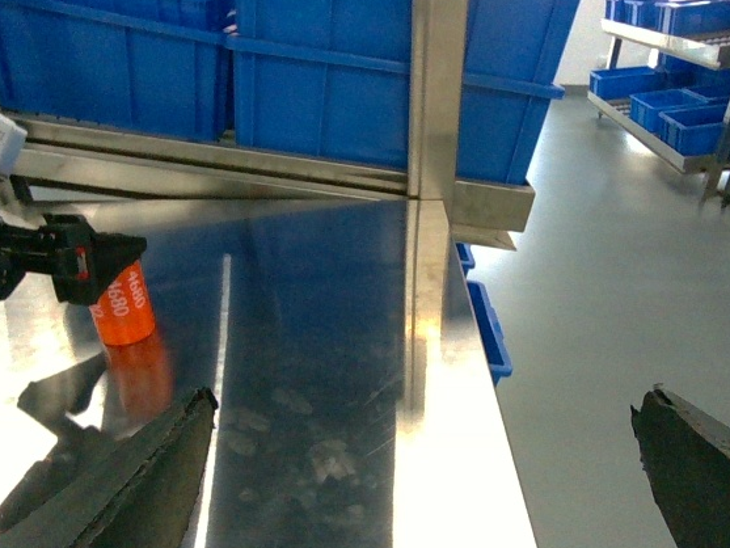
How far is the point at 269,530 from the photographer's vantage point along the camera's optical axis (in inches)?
11.80

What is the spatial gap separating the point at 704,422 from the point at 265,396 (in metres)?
0.35

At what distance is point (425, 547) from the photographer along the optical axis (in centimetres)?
28.9

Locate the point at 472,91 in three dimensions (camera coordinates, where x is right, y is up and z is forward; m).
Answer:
(0.153, 0.260, 0.748)

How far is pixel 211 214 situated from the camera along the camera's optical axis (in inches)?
27.81

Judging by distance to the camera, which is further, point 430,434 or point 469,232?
point 469,232

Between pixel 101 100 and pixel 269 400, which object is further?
pixel 101 100

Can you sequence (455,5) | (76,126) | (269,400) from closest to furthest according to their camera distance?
(269,400) → (455,5) → (76,126)

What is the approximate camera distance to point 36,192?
79.2 centimetres

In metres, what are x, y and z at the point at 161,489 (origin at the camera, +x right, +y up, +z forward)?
(-0.032, -0.035, 0.084)

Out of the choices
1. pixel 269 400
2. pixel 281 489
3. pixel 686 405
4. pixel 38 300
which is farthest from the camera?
pixel 38 300

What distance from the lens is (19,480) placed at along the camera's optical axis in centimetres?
33.3

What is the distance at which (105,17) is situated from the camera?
29.67 inches

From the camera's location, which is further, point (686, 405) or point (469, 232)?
point (469, 232)

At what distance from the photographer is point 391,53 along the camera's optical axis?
0.73m

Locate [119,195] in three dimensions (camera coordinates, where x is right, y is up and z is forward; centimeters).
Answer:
(-35.5, 11.3, 77.0)

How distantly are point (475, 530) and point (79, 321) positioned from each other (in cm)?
38.9

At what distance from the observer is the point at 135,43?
780mm

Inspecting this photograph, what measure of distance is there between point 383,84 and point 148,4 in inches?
13.93

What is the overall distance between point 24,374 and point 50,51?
1.924 feet

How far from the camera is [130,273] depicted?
430 mm

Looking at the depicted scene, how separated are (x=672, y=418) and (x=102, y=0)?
89.6cm

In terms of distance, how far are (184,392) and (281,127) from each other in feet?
1.62
